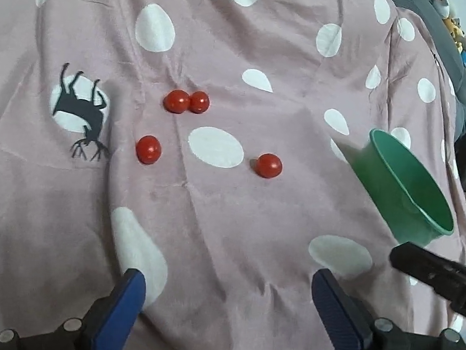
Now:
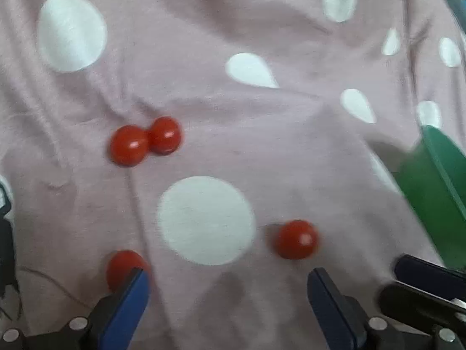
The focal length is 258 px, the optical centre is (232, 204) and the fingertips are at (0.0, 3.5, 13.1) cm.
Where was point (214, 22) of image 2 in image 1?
[239, 47]
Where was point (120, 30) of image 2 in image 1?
[183, 37]
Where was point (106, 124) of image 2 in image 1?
[166, 87]
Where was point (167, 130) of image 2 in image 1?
[202, 98]
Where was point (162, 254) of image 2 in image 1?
[188, 153]
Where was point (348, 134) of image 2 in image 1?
[316, 125]
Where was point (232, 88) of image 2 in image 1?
[244, 86]
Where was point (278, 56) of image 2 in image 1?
[278, 75]
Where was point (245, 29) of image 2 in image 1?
[259, 54]
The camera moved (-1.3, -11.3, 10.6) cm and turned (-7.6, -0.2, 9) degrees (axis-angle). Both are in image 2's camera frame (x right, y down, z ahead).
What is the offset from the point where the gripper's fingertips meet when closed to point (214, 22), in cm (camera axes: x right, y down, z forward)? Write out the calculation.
Match in image 1: (239, 47)
Lens distortion: too large to triangulate
Depth ~ 21.7 cm
Right of the camera ~ -1.8 cm
Down from the camera ~ -18.6 cm
From the fingertips = (right, down, depth) - fingertips = (-1.8, -18.6, 21.7) - (0.0, 3.5, 13.1) = (-1.8, -22.1, 8.6) cm
Is that point where the fingertips would close? no
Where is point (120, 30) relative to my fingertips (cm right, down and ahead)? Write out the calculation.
Match in image 1: (183, 37)
Lens distortion: too large to triangulate
Depth ~ 16.3 cm
Right of the camera ~ -9.2 cm
Down from the camera ~ -14.4 cm
From the fingertips = (right, down, depth) - fingertips = (-9.2, -14.4, 16.3) - (0.0, 3.5, 13.1) = (-9.2, -17.9, 3.2) cm
Is that point where the fingertips would close? no
